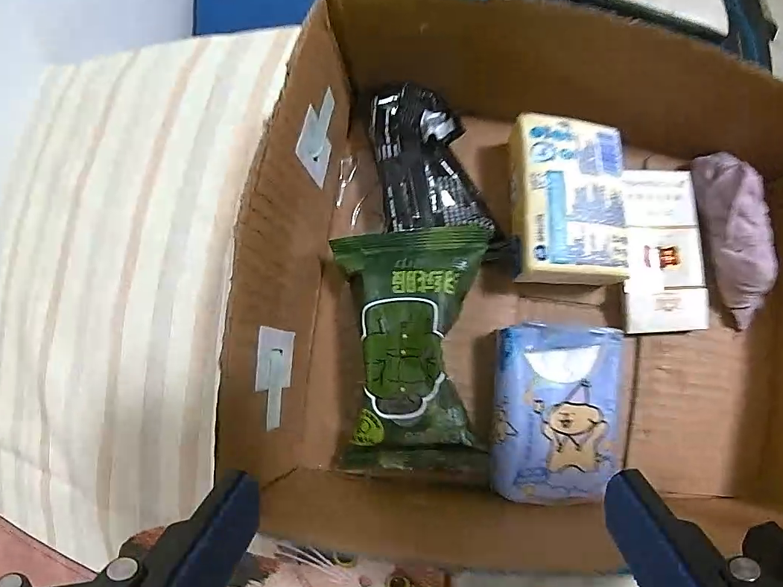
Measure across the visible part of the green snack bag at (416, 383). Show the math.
Actual size ≈ 12.4 cm
Edge pixels: (408, 231), (421, 468)
Apparent size = √((421 − 408)² + (468 − 231)²) = 237 px
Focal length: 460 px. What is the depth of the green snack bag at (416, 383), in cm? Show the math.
Depth = focal length × actual size / apparent size = 460 × 12.4 / 237 = 24.1 cm
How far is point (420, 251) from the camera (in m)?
0.230
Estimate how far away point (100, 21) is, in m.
0.327
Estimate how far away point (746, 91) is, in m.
0.186
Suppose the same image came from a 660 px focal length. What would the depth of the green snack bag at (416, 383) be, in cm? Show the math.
Depth = focal length × actual size / apparent size = 660 × 12.4 / 237 = 34.5 cm
